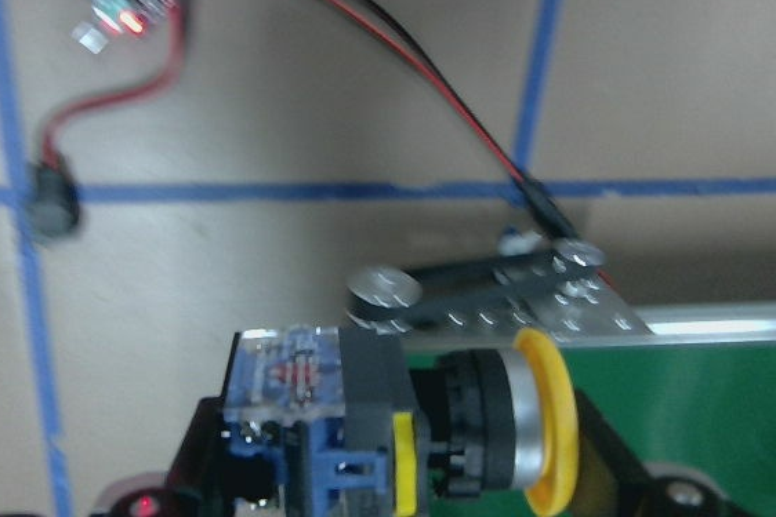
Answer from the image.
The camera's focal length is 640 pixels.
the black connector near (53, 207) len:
3.6 centimetres
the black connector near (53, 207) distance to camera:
28.8 centimetres
